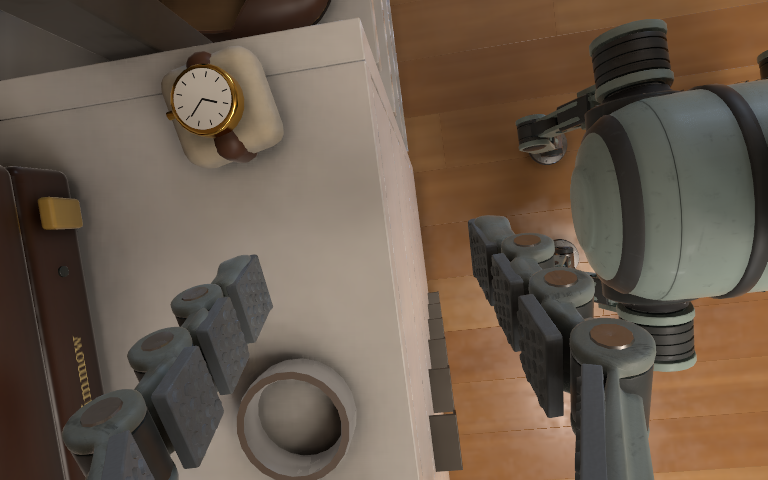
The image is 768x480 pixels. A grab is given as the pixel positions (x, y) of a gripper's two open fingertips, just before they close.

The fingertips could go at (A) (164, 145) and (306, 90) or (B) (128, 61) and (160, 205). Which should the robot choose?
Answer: A

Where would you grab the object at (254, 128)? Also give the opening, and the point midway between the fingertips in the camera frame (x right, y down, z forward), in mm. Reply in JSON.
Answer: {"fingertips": [[170, 137], [295, 88]], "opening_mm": 72, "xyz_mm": [-79, -66, 232]}

